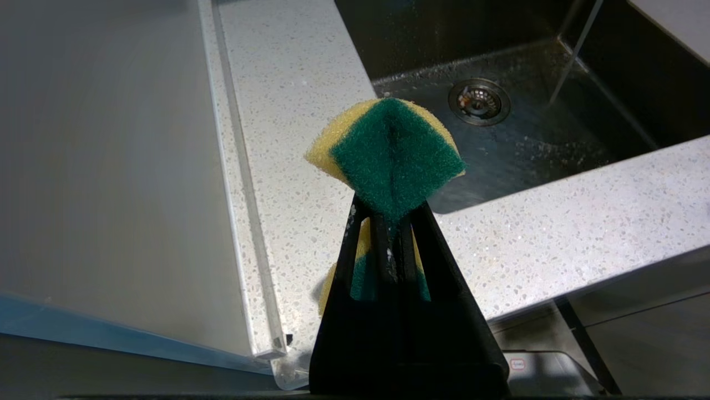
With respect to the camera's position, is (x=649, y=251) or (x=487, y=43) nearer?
(x=649, y=251)

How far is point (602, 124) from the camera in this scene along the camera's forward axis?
661mm

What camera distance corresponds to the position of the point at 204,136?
0.290 m

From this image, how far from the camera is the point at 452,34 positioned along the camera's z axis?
0.676m

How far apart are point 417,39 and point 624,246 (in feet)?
1.647

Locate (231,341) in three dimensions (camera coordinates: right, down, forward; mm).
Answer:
(-73, 82, 215)

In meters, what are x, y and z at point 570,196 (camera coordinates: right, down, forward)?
(0.210, -0.009, 0.347)

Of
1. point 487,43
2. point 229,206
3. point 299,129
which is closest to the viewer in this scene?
point 229,206

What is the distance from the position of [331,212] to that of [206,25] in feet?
0.817

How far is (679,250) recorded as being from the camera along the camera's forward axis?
0.318 metres

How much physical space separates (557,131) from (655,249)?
0.403m

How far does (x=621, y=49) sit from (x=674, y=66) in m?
0.116

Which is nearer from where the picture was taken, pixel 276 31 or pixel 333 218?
pixel 333 218

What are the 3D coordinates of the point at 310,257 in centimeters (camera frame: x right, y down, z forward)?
(-3.9, 4.7, 32.7)

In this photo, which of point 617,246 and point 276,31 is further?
point 276,31

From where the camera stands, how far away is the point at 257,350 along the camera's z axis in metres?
0.247

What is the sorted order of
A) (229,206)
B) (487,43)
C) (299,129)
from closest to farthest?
(229,206), (299,129), (487,43)

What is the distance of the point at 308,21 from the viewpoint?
1.570 ft

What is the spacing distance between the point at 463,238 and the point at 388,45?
1.514 ft

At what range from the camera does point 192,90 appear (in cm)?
29.3

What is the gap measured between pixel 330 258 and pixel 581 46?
713mm

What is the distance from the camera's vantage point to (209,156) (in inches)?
11.45

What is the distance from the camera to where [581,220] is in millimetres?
334
